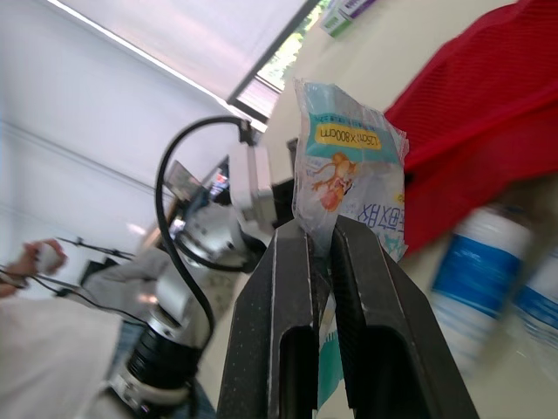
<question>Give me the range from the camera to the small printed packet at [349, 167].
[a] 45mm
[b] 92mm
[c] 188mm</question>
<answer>[b] 92mm</answer>
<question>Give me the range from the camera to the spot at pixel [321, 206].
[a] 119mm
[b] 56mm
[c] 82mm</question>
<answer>[c] 82mm</answer>
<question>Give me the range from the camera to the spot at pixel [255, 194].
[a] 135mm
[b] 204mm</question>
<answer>[b] 204mm</answer>
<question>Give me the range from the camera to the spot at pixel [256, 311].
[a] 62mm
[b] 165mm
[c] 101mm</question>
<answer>[a] 62mm</answer>
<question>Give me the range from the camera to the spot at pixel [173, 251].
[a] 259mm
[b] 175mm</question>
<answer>[a] 259mm</answer>
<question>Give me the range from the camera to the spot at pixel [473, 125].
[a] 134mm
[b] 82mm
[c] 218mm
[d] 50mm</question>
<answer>[c] 218mm</answer>
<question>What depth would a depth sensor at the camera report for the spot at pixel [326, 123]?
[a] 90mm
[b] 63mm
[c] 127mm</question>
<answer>[a] 90mm</answer>
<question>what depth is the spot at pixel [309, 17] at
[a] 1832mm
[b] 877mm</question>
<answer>[b] 877mm</answer>
